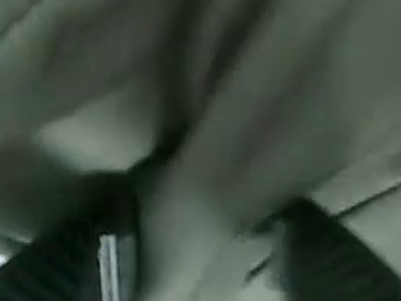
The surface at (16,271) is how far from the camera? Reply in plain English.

The estimated depth of the surface at (16,271) from the camera is 0.107 m.

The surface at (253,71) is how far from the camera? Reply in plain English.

The estimated depth of the surface at (253,71) from the camera is 0.111 m.

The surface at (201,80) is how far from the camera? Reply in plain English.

The estimated depth of the surface at (201,80) from the camera is 0.111 m.

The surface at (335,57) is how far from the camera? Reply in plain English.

The estimated depth of the surface at (335,57) from the camera is 0.111 m.

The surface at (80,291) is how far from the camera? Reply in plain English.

The estimated depth of the surface at (80,291) from the camera is 0.105 m.

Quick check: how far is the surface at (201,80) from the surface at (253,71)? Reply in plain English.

The segment joining the surface at (201,80) and the surface at (253,71) has a length of 0.009 m.

